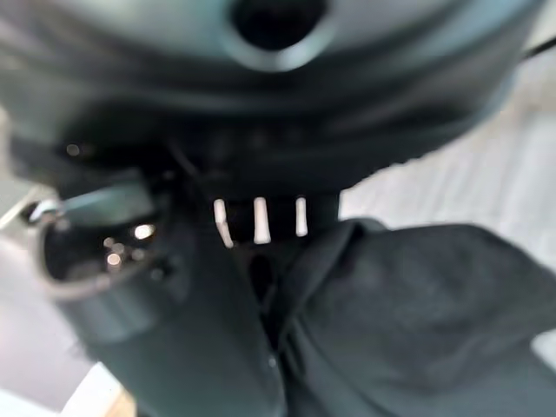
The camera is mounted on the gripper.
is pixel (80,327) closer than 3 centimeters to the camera no
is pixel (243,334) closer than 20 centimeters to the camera yes
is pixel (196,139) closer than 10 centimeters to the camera yes
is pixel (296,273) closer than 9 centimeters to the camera no
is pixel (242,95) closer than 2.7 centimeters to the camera no
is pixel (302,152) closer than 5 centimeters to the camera no
